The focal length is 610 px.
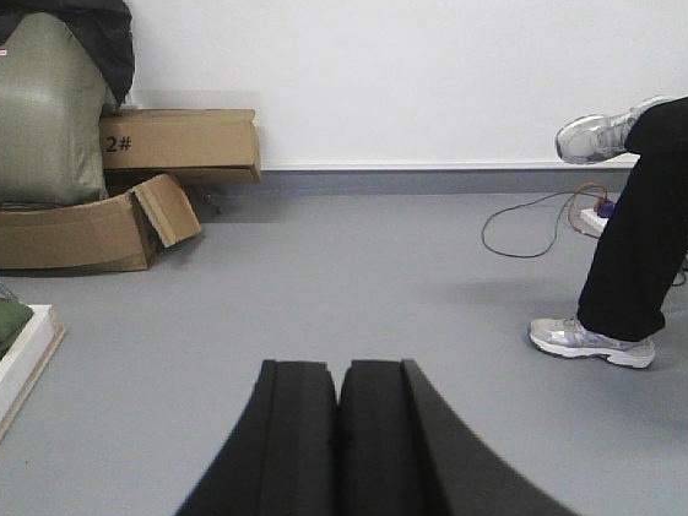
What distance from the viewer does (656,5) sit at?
2.016m

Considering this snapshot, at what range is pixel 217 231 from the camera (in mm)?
2147

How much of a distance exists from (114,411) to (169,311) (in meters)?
0.388

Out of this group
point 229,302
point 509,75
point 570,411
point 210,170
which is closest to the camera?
point 570,411

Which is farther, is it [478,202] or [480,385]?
[478,202]

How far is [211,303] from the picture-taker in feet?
5.778

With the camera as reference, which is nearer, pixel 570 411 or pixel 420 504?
pixel 420 504

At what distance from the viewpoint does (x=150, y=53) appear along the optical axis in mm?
2098

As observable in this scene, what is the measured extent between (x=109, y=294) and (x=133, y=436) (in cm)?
60.2

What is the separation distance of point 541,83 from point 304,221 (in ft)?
3.209

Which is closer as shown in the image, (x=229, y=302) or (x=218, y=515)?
(x=218, y=515)

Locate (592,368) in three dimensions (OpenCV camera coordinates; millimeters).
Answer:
(615, 273, 1523)

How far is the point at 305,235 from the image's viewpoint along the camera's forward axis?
210.9cm

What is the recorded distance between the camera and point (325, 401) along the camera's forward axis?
0.350ft

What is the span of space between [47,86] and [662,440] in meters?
1.790

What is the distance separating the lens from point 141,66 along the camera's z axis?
2.123 meters

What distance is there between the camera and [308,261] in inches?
77.34

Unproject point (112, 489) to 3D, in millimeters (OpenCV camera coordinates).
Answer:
(-454, 454, 1202)

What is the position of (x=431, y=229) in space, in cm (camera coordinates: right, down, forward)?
(30.9, -10.1, 215.4)

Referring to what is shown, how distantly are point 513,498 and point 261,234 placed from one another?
81.22 inches

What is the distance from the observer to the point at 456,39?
2076mm

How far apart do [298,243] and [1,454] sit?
1071 mm

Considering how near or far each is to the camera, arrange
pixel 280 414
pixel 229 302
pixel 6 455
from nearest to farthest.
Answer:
pixel 280 414, pixel 6 455, pixel 229 302
